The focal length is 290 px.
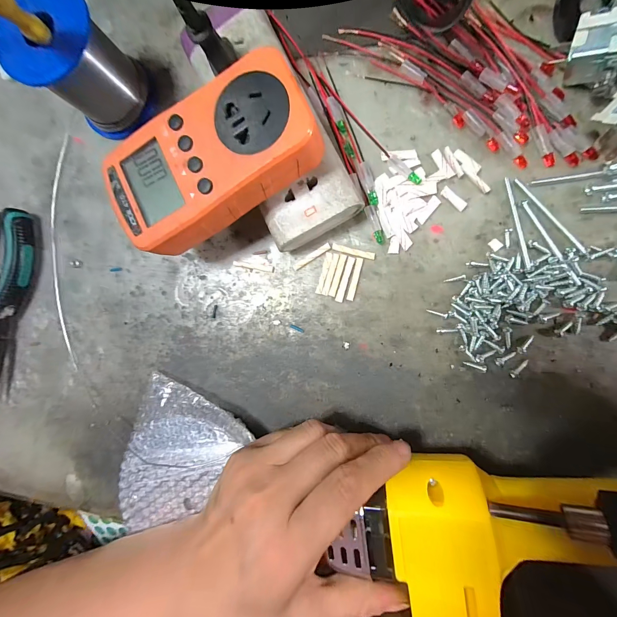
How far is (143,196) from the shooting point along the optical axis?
0.17 m

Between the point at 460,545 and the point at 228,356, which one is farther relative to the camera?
the point at 228,356

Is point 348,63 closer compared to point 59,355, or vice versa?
point 348,63

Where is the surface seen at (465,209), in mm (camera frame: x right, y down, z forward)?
(106, -67, 189)

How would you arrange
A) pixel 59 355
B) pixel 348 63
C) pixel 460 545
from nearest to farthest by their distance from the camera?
pixel 460 545, pixel 348 63, pixel 59 355

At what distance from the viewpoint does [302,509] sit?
0.14 metres

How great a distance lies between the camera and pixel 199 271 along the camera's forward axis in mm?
223

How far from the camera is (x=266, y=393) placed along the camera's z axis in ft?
0.71

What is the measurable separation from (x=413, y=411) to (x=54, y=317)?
29.3cm

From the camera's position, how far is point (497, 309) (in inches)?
7.25

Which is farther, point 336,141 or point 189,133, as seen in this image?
point 336,141

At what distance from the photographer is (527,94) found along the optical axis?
0.17 metres

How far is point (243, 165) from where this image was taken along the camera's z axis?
15.0 cm

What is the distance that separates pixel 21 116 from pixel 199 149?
0.757ft

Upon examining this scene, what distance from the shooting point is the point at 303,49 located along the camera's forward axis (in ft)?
0.66

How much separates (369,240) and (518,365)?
0.411ft

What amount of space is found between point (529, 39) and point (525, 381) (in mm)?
222

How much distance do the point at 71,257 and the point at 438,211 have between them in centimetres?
29.1

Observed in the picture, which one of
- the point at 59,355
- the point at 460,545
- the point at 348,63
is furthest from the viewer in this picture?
the point at 59,355

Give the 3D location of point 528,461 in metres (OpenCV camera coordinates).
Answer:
(0.140, 0.096, 0.186)

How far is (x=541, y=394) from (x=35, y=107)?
0.45 metres

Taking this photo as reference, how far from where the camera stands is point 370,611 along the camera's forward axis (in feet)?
0.50

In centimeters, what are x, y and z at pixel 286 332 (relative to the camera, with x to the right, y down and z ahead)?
(-1.6, 1.7, 21.3)
